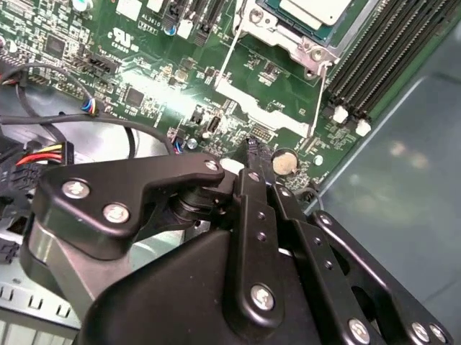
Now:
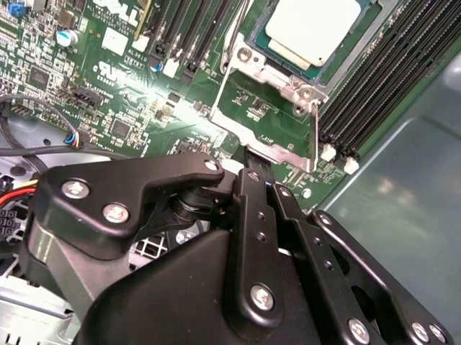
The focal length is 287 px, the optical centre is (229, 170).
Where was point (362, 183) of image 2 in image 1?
[373, 149]
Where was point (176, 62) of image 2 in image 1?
[190, 23]
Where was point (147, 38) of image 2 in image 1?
[161, 1]
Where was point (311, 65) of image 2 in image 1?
[322, 23]
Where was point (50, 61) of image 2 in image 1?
[66, 28]
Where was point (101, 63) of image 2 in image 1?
[115, 29]
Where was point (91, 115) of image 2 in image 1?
[106, 83]
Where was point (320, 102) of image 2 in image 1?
[331, 63]
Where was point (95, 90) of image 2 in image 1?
[110, 57]
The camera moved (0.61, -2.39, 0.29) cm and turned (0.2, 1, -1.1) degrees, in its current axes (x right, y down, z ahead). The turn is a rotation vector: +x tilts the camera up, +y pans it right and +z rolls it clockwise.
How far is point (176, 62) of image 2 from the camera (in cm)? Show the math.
Match in image 1: (190, 23)
Lens distortion: small
Without the rotation = (190, 23) rotated by (-0.2, -1, 1.1) degrees = (188, 23)
Shift in y = 23 - 62 = -39 px
Pixels from centre = 23 - 170 = -147 px
Depth = (focal length · move down - pixels from centre · move ahead) / shift = (287 · (-2.39) - (-147) · 0.29) / (-39) = (-685.93 - (-42.63)) / (-39) = -643.3 / (-39) = 16.5 cm
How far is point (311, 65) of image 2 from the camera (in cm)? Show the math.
Match in image 1: (322, 23)
Lens distortion: small
Without the rotation = (322, 23) rotated by (-0.2, -1, 1.1) degrees = (319, 27)
Shift in y = 27 - 65 = -38 px
Pixels from centre = 27 - 170 = -143 px
Depth = (focal length · move down - pixels from centre · move ahead) / shift = (287 · (-2.39) - (-143) · 0.29) / (-38) = (-685.93 - (-41.47)) / (-38) = -644.46 / (-38) = 17.0 cm
